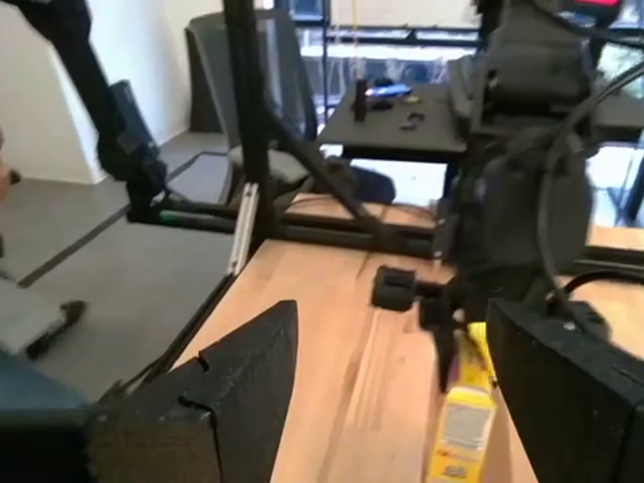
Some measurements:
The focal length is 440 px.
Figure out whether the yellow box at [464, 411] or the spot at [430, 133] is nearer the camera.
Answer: The yellow box at [464, 411]
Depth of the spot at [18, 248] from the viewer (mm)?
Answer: 2452mm
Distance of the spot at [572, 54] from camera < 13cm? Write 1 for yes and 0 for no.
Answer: 0
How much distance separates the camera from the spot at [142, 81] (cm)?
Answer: 319.5cm
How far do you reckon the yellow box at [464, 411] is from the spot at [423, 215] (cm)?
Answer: 56.1cm
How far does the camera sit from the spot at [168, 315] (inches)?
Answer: 74.4in
